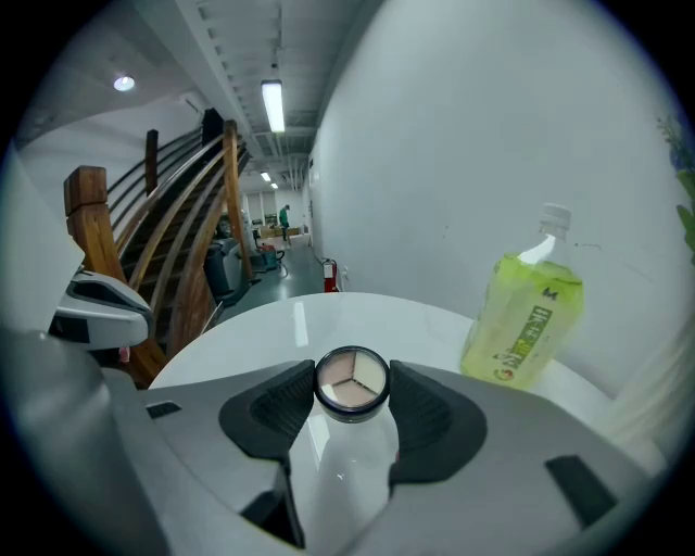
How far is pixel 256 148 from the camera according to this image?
2.415 meters

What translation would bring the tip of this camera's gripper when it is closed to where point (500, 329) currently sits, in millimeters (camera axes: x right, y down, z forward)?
(153, -5, 22)

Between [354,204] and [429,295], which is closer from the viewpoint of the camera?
[429,295]

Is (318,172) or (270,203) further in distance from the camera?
(270,203)

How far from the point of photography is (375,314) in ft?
1.007

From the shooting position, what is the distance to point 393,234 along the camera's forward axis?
0.658 metres

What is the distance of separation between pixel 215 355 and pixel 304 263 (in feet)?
9.735

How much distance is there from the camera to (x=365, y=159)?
2.546 feet

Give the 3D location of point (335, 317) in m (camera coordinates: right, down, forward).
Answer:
(-0.034, 0.068, 0.299)

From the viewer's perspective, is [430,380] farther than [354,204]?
No

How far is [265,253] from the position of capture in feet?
8.276

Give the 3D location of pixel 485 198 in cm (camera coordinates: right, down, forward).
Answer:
(28.6, -18.0, 27.6)

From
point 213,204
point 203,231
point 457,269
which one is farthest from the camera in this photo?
point 213,204

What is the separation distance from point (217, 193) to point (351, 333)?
7.798 ft

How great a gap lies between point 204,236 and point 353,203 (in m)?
1.487

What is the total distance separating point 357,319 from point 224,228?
8.409 ft

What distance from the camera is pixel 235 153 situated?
157.2 cm

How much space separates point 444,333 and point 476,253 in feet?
0.716

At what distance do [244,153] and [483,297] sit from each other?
3.860 m

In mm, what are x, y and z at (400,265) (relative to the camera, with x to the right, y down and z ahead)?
(188, -63, 646)

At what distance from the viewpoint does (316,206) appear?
242.2 centimetres

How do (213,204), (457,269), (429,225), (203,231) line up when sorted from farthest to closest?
(213,204), (203,231), (429,225), (457,269)

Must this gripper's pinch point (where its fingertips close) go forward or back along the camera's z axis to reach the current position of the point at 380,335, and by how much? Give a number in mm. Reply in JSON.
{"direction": "forward", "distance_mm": 150}

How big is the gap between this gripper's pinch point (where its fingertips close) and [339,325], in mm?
176

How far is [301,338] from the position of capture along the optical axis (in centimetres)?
25.0

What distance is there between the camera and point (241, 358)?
0.670ft

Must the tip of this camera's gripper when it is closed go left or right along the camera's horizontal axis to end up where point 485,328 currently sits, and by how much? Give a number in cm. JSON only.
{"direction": "right", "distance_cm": 14.8}
